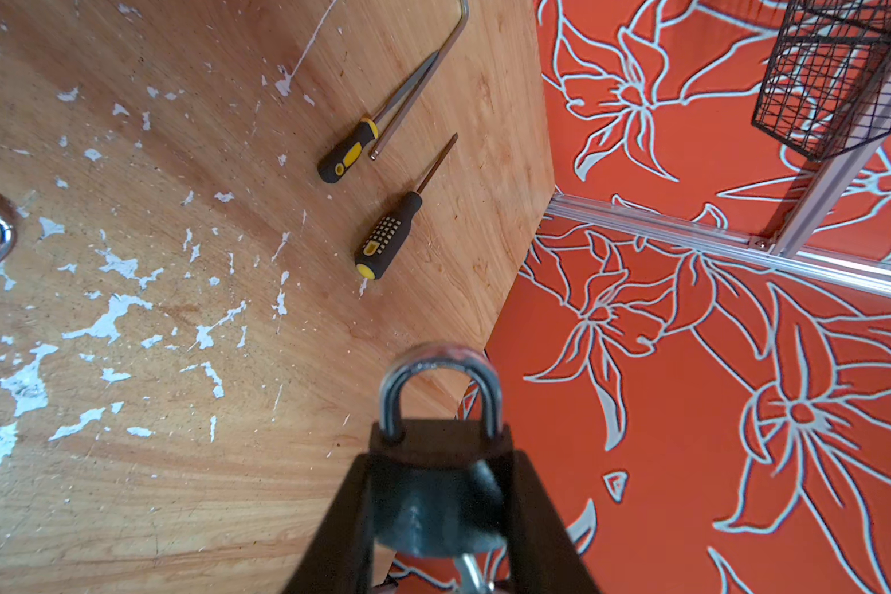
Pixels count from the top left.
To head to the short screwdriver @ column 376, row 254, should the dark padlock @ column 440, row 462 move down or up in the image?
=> Up
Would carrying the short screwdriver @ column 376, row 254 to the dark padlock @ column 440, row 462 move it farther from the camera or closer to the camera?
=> Closer
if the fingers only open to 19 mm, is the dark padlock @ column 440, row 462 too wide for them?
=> Yes
